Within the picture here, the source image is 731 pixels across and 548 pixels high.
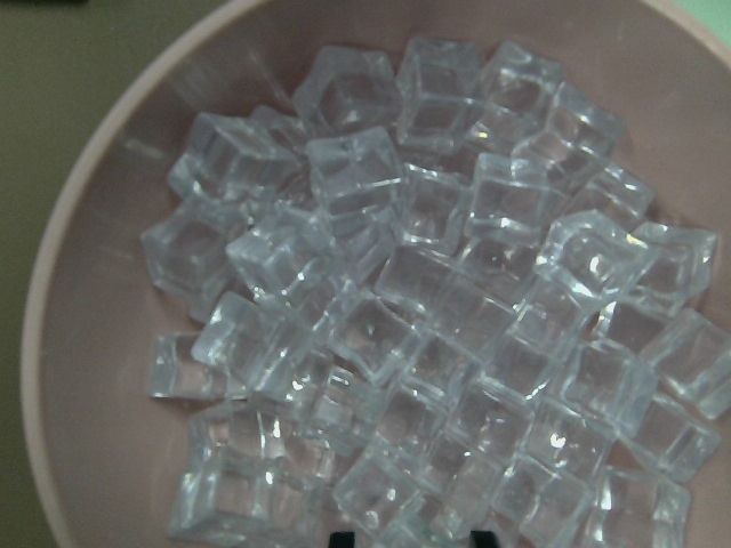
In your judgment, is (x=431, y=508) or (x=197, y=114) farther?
(x=431, y=508)

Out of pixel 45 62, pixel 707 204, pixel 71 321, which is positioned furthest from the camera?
pixel 45 62

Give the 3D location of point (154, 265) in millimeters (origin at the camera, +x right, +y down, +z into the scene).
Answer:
(-60, -2, 150)

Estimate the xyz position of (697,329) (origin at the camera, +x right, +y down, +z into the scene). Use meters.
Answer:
(0.102, 0.018, 0.163)

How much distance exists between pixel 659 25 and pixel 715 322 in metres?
0.09

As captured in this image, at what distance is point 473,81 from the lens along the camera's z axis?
15.6cm

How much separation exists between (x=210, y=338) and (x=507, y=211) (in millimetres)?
99

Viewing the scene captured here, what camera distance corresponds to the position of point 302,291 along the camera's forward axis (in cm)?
16.0

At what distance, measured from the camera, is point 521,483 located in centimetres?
16.4

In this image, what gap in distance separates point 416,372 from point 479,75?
92 millimetres

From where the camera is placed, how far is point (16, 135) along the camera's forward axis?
197mm

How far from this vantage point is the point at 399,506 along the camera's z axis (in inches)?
6.33

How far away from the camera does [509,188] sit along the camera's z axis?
0.16 metres

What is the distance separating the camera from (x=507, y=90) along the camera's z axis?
0.16 meters

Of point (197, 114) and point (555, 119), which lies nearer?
point (197, 114)

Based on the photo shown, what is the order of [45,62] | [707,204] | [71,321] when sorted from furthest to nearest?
1. [45,62]
2. [707,204]
3. [71,321]

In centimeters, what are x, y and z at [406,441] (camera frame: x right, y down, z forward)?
(1.2, 5.3, 16.4)

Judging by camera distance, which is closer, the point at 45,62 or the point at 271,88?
the point at 271,88

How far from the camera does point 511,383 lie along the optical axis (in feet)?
0.55

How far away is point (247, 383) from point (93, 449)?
4.3 centimetres

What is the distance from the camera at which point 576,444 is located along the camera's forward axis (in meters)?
0.17

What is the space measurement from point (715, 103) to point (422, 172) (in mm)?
78

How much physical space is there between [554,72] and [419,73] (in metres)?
0.04
